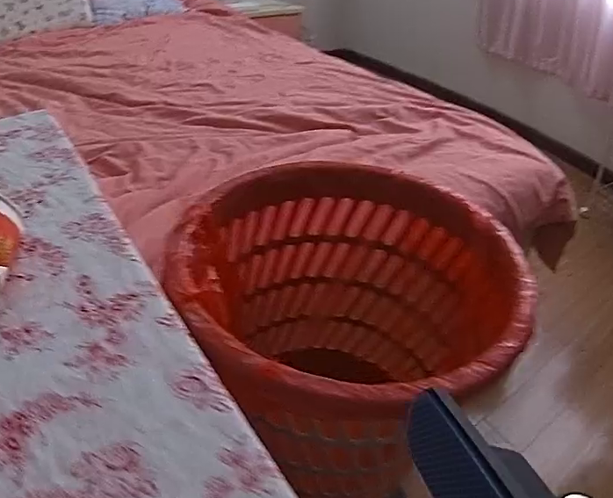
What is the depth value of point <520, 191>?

1132 millimeters

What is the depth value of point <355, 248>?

546 millimeters

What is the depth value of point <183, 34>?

1877 millimeters

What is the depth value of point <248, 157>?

1066 millimeters

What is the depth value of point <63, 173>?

451 millimeters

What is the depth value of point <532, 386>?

1270 millimeters

